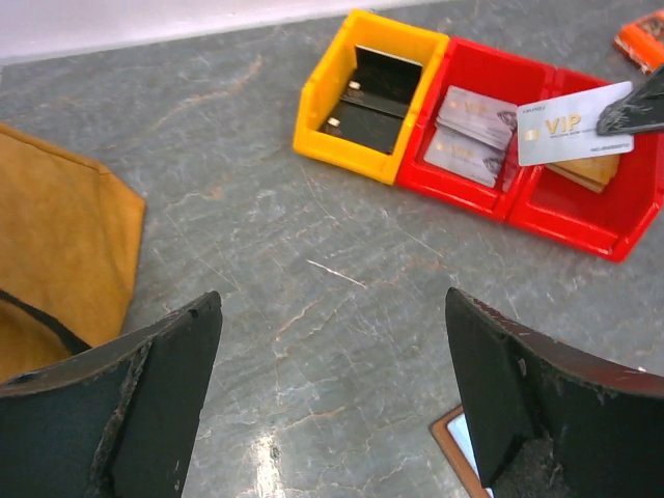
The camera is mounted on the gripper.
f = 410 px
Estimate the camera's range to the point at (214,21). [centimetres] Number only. 57.5
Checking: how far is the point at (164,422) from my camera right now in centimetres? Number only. 10.0
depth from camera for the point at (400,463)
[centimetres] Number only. 35.3
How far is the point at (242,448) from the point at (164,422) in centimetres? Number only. 29.3
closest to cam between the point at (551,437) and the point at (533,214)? point at (551,437)
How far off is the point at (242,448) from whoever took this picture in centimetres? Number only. 35.7
